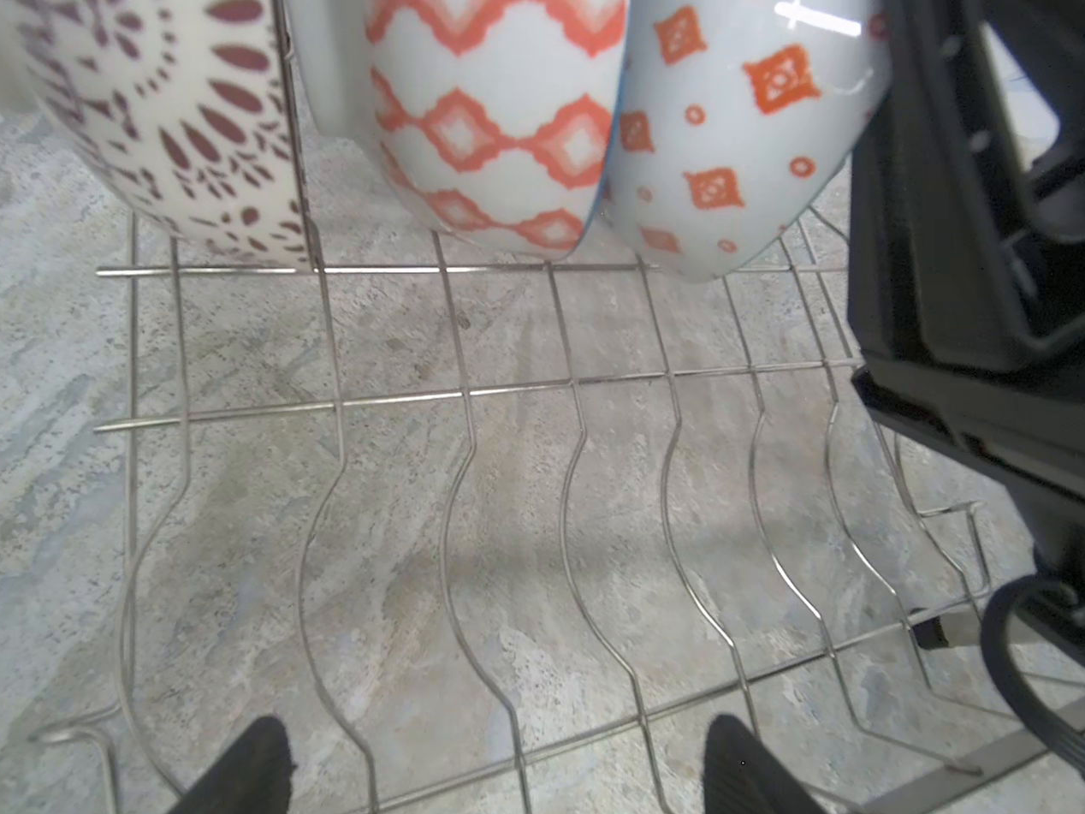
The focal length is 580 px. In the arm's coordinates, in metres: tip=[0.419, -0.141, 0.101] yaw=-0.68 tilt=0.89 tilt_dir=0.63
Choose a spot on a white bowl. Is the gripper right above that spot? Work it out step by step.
White bowl: at (754, 92)
Where the gripper would land: (403, 713)
Error right in the picture ~ 0.031 m
Error up in the picture ~ 0.094 m
Picture right, in the arm's axes = (cos(yaw), sin(yaw)) = (cos(-0.68), sin(-0.68)) = (0.778, -0.629)
Picture up, in the arm's axes = (-sin(yaw), cos(yaw)) = (0.629, 0.778)
Move = error right * picture right + error up * picture up = 0.031 * (0.778, -0.629) + 0.094 * (0.629, 0.778) = (0.083, 0.054) m
New position = tip + move = (0.419, -0.141) + (0.083, 0.054) = (0.502, -0.087) m
Length of the move = sqrt(0.083**2 + 0.054**2) = 0.099 m
Lined up (within 0.02 m)? 0.099 >= 0.02, so no
